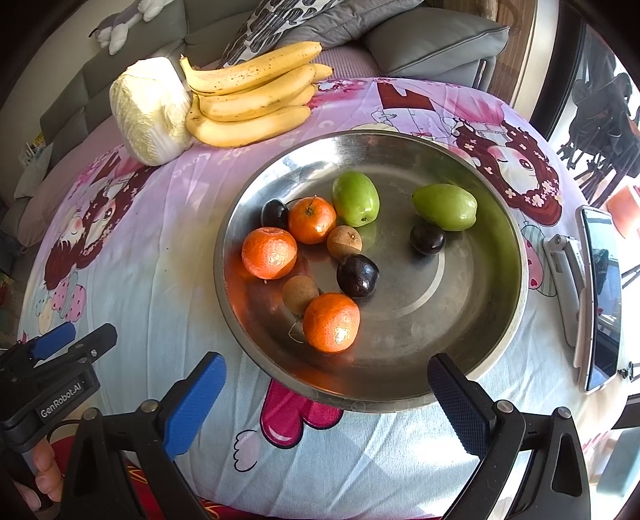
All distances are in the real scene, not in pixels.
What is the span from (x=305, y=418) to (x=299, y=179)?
0.643 ft

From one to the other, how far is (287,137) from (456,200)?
0.21m

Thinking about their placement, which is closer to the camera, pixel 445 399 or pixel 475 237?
pixel 445 399

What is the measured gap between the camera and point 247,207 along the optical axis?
0.617 feet

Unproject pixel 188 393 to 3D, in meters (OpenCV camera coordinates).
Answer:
(-0.049, 0.040, 0.073)

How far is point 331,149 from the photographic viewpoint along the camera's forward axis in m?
0.21

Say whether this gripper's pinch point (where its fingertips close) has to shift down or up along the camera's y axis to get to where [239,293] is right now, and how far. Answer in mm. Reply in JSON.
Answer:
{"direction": "up", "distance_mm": 29}

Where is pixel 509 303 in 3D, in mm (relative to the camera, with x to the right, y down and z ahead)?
(125, 14, 131)

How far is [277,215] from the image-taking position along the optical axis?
7.28 inches

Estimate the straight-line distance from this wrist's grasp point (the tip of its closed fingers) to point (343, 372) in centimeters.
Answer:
2.9

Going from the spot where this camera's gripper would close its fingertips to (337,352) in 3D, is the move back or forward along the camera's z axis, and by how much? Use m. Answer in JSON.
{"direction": "forward", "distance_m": 0.026}

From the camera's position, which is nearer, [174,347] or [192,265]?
[174,347]

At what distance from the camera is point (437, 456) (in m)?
0.12

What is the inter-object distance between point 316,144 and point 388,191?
0.08 metres

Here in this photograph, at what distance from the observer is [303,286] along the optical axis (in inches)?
6.35

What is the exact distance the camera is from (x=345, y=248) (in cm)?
16.8

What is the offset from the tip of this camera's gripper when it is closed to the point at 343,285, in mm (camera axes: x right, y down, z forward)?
(11, -34, 33)

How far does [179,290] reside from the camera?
0.19 metres

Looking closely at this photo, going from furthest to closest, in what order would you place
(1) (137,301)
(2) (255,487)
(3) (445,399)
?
(1) (137,301) > (2) (255,487) > (3) (445,399)

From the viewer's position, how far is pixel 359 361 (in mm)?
152

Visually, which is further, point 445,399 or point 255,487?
point 255,487

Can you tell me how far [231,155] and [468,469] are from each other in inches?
15.20

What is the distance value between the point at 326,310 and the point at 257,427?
92 mm

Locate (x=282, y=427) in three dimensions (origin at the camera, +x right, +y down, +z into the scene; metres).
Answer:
(-0.027, 0.093, 0.136)

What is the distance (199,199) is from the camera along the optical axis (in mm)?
232

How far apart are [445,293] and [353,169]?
0.14m

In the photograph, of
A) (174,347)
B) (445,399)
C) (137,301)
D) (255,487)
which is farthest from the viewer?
(137,301)
